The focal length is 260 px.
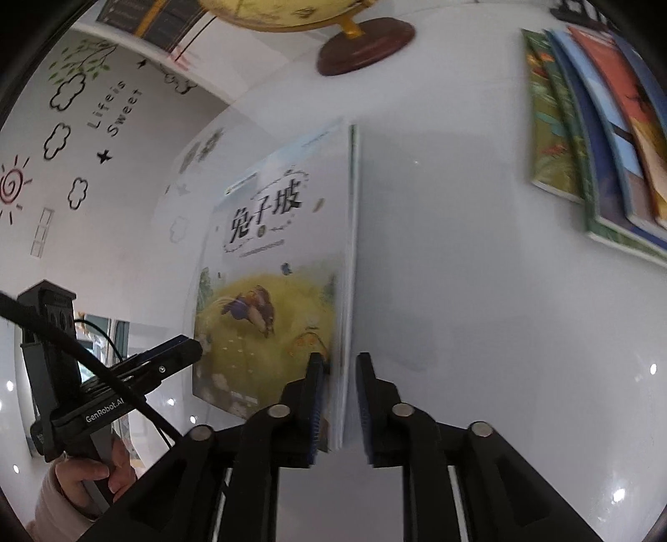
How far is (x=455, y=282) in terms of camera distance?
0.118 meters

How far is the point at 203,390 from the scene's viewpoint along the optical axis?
19.3 centimetres

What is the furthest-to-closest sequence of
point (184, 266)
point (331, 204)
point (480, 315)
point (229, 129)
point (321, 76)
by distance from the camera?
point (229, 129) > point (184, 266) > point (321, 76) > point (331, 204) > point (480, 315)

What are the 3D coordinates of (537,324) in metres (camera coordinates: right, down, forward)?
(0.092, 0.014, 0.091)

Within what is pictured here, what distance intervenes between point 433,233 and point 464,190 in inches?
1.26

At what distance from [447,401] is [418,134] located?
6.50 inches

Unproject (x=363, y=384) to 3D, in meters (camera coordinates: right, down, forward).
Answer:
(0.010, 0.034, 0.094)

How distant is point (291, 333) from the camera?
0.476ft

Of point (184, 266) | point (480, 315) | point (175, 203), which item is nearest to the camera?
point (480, 315)

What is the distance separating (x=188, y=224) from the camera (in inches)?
12.73

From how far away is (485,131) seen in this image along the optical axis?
11.8 cm

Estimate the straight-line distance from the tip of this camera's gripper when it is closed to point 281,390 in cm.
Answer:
4.1

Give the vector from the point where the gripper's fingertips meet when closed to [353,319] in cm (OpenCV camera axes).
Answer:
(0.8, -2.3, 1.6)

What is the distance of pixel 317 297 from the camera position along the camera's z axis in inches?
5.49

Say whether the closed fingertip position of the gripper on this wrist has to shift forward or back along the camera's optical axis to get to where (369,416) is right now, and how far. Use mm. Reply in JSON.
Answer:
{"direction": "back", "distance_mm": 52}

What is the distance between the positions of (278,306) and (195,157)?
0.452m

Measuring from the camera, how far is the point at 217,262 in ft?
0.706

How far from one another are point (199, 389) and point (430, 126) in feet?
0.915

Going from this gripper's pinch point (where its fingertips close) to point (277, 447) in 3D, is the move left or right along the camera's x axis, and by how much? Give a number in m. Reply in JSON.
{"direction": "left", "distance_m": 0.019}

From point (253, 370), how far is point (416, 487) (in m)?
0.135

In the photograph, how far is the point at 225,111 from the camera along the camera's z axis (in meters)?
0.392

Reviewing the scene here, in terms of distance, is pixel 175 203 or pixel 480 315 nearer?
pixel 480 315

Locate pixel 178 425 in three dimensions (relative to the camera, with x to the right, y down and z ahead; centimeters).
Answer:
(-19.7, 16.2, 24.5)

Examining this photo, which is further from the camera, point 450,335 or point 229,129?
point 229,129

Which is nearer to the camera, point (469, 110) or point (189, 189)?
point (469, 110)

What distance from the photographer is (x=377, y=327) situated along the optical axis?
137mm

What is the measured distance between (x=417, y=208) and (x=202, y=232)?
0.261 metres
